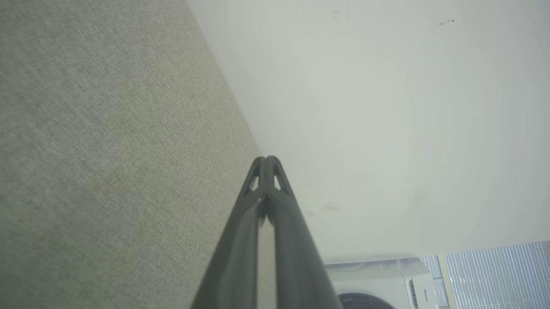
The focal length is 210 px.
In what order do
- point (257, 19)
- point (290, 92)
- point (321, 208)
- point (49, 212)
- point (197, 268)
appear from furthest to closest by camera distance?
point (321, 208) → point (290, 92) → point (257, 19) → point (197, 268) → point (49, 212)

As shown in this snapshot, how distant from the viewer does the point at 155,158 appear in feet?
0.618

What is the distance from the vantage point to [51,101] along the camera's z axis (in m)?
0.123

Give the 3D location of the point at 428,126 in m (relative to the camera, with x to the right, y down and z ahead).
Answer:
(0.475, -0.062, 0.643)

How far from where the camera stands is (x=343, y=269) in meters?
1.155

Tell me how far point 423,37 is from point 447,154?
406 mm

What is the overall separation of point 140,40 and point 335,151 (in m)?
0.651

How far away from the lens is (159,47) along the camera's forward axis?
22.7 cm

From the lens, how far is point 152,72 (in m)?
0.207

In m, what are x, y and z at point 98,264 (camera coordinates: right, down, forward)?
(-0.115, 0.077, 0.131)

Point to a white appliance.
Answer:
(377, 286)

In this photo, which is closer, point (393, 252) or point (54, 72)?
point (54, 72)

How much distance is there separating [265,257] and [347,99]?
48.2cm

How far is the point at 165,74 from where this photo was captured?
22.5cm

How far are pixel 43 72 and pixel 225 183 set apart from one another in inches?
8.08

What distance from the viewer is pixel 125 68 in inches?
7.03

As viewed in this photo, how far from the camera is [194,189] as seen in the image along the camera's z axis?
0.226m

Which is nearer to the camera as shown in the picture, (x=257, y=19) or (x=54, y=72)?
(x=54, y=72)
